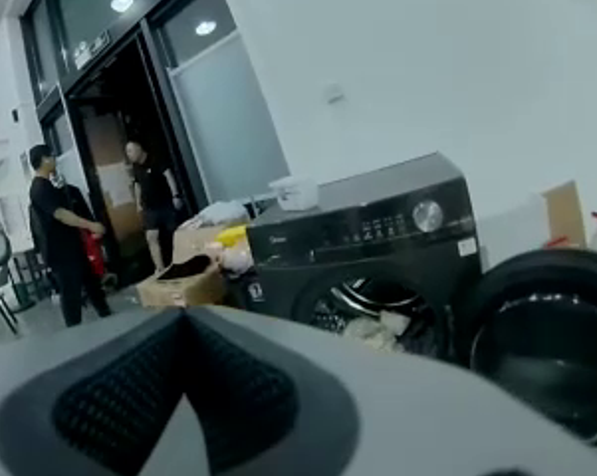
camera range to the surface at (256, 185) = 2.2m
machine in frame = yes
